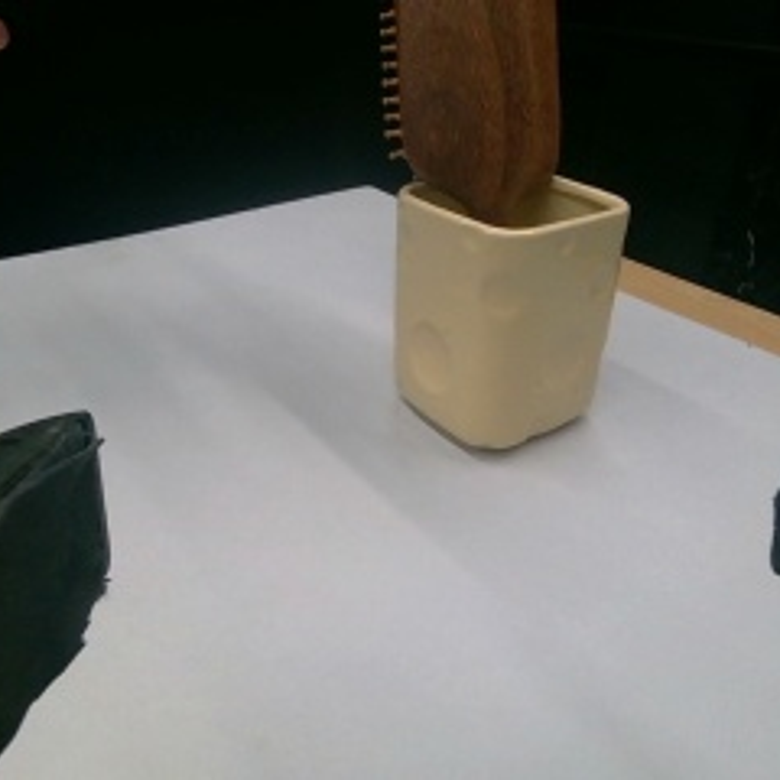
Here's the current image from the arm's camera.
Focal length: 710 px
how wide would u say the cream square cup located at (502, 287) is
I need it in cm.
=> 9.5 cm
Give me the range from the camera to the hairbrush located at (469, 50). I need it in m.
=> 0.275 m
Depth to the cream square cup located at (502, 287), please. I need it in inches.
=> 11.1 in
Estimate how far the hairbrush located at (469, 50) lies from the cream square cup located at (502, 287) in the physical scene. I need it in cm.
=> 9.3 cm
